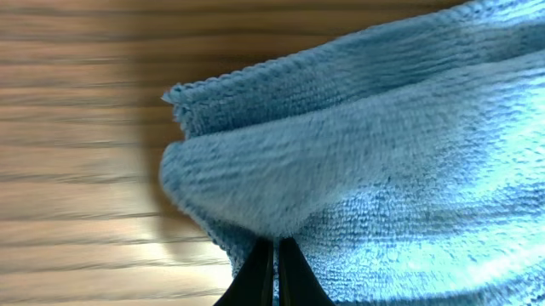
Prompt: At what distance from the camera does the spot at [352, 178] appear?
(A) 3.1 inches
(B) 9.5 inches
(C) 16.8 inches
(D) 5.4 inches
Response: A

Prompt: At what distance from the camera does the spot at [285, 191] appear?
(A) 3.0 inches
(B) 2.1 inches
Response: A

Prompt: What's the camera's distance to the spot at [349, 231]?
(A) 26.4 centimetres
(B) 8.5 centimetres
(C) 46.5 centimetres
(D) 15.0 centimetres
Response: B

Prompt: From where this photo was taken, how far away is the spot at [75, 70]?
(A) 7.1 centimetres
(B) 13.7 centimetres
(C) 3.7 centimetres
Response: A

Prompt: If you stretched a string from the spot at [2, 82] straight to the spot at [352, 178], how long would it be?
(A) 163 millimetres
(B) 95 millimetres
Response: B

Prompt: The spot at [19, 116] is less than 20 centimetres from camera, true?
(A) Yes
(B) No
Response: A

